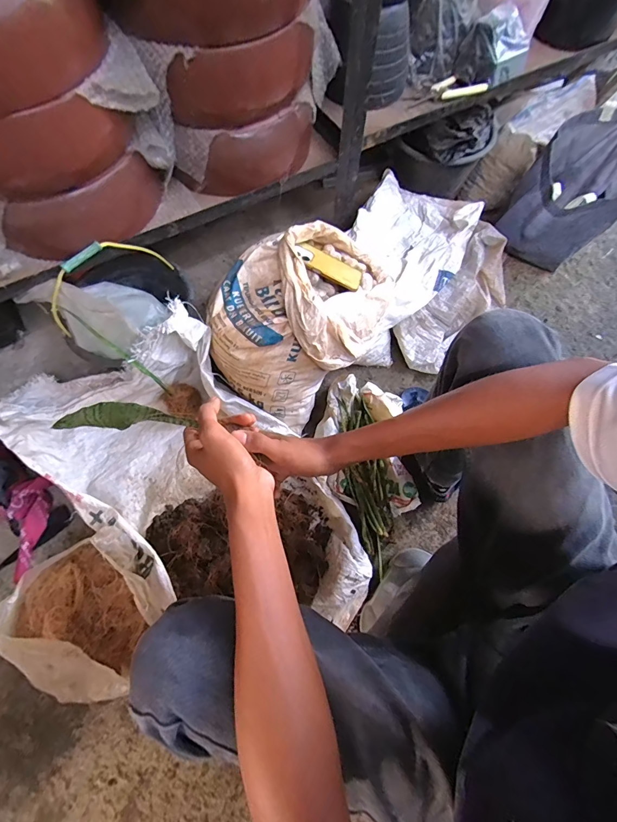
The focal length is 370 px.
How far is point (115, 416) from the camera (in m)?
0.44
